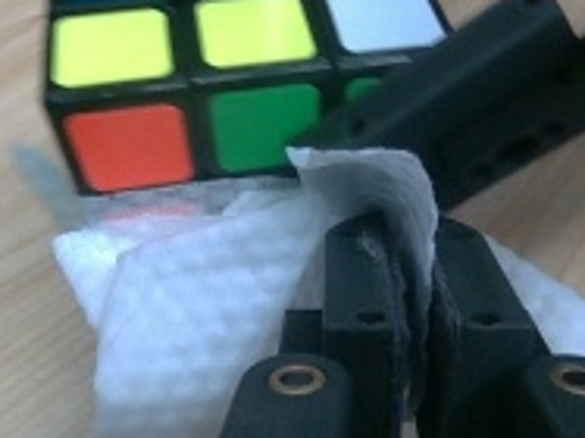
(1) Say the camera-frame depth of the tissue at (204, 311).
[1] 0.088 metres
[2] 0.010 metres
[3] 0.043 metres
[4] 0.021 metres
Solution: 1
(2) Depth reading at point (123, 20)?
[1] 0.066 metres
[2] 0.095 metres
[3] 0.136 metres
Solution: 2
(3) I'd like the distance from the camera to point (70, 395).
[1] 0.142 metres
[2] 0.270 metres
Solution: 1
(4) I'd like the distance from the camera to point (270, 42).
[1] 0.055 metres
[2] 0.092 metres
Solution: 2
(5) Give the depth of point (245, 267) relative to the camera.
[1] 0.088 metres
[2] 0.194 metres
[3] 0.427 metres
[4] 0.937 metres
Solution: 1
